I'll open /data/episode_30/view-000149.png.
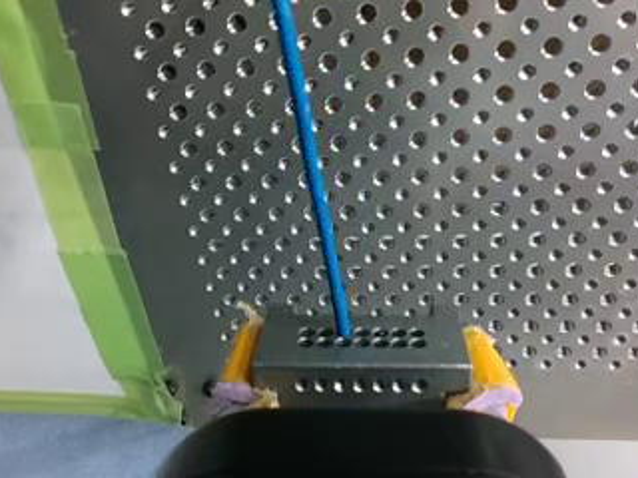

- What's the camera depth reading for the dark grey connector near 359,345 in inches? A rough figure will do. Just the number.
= 5
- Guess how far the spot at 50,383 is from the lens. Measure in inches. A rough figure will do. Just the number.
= 18
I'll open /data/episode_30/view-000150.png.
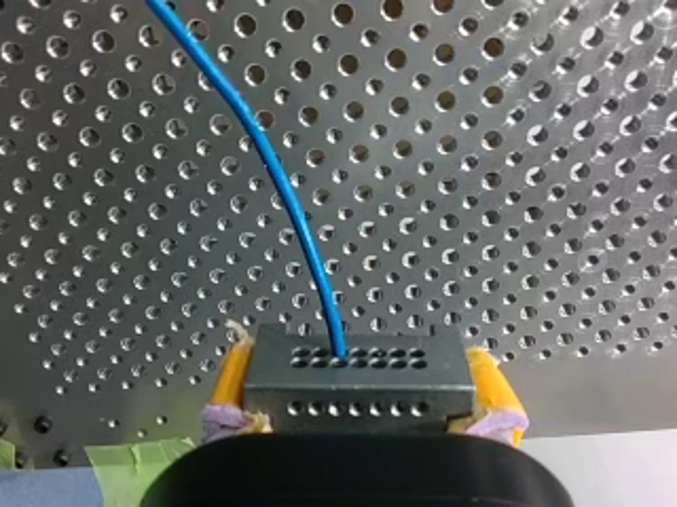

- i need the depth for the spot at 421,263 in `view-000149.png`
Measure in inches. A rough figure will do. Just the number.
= 13
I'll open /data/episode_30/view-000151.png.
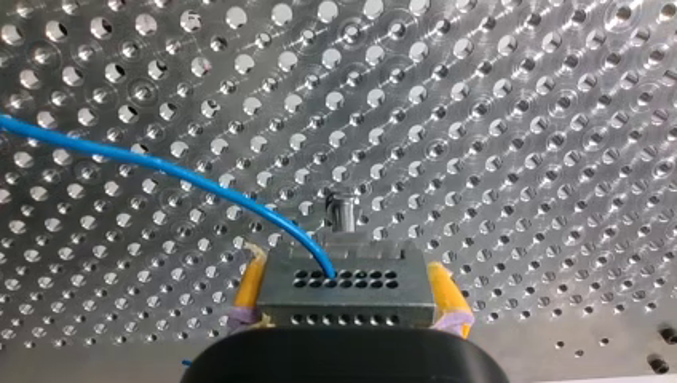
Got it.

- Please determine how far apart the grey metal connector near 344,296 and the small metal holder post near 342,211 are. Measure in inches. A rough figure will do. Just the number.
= 5
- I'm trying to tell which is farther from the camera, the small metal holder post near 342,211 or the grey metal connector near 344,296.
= small metal holder post
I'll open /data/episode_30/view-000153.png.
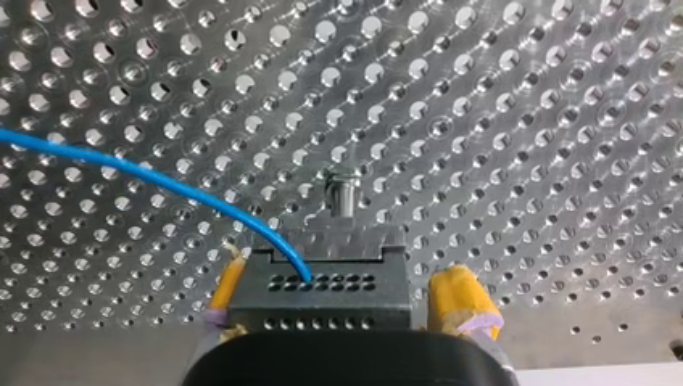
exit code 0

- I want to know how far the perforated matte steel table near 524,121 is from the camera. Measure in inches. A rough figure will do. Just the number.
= 9
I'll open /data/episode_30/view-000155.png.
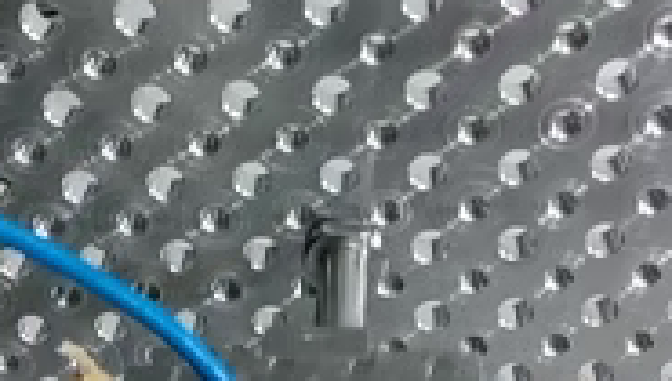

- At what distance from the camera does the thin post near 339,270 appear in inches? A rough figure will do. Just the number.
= 9
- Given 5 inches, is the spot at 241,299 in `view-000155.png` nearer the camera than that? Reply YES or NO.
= NO
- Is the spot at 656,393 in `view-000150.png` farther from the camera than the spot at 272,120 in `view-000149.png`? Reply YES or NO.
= YES
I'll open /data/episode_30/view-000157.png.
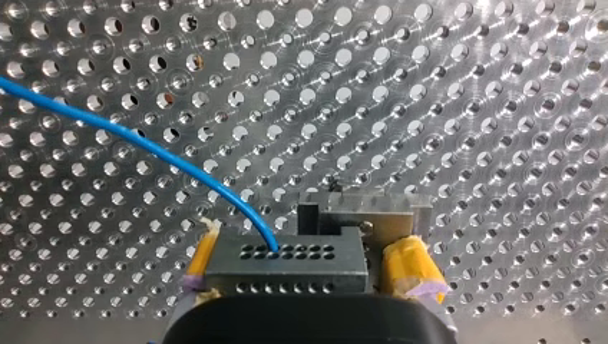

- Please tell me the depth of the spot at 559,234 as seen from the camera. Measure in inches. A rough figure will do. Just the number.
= 10
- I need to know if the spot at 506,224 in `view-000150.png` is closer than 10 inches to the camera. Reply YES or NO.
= NO
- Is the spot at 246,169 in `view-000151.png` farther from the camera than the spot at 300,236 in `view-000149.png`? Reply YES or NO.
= NO
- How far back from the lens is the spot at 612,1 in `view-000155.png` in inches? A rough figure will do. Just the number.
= 9
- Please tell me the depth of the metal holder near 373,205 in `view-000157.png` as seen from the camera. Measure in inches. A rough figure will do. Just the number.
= 5
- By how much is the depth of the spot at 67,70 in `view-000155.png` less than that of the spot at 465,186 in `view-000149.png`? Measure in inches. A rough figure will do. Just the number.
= 3
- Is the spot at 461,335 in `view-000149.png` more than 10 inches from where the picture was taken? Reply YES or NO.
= NO
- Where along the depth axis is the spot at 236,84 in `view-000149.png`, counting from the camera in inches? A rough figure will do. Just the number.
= 12
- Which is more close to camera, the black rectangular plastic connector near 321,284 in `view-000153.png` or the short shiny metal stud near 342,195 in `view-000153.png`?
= black rectangular plastic connector
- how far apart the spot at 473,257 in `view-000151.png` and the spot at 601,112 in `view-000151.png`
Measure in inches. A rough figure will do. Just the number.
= 4
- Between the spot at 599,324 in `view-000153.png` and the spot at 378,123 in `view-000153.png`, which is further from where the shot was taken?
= spot at 599,324 in `view-000153.png`
